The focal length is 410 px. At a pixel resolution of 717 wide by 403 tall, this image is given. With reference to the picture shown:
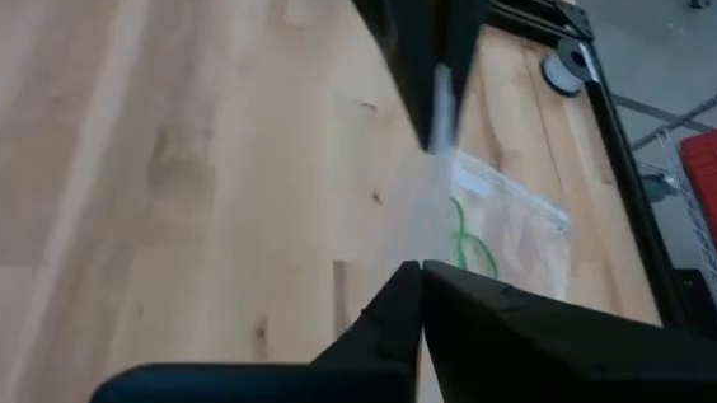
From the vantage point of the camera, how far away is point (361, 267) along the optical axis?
0.319 meters

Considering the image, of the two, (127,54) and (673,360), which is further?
(127,54)

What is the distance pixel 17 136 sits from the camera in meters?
0.273

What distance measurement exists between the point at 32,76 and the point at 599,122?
0.583 metres

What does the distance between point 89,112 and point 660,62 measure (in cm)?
292.5

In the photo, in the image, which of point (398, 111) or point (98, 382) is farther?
point (398, 111)

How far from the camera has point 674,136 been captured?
1.238m

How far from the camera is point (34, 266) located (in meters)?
0.247

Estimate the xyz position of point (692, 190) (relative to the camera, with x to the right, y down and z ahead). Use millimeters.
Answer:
(1009, -35, 1183)

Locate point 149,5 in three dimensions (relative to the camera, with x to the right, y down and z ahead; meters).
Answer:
(-0.173, -0.163, 0.351)

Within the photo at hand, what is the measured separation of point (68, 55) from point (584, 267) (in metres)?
0.482

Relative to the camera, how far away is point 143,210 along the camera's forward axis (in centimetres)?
28.1

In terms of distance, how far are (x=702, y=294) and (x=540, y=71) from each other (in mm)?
524

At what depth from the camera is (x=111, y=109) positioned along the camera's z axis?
0.302m

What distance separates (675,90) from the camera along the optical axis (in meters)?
2.244

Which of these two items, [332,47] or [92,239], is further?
[332,47]

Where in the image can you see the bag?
[436,165]

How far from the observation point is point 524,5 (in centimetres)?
54.7
